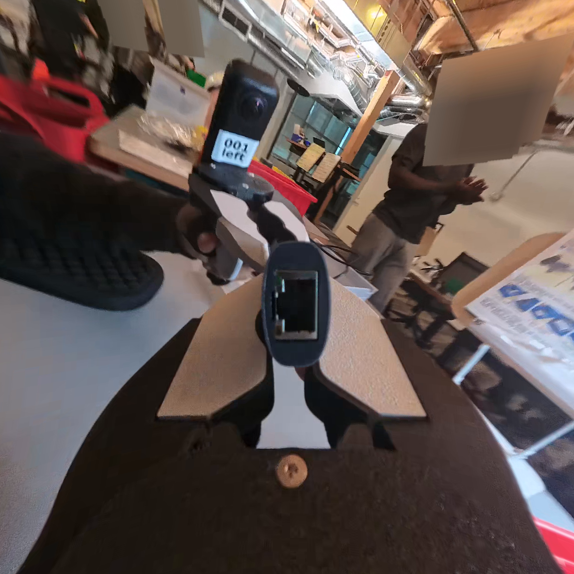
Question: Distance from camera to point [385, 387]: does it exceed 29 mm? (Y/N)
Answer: Y

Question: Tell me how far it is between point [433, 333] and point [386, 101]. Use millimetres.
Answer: Just about 4197 mm.

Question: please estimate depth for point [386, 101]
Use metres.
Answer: 4.287 m, roughly.

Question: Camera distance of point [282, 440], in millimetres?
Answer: It's about 257 mm away.

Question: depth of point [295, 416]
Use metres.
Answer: It's roughly 0.288 m from the lens.

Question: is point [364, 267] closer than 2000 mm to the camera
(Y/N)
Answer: Y

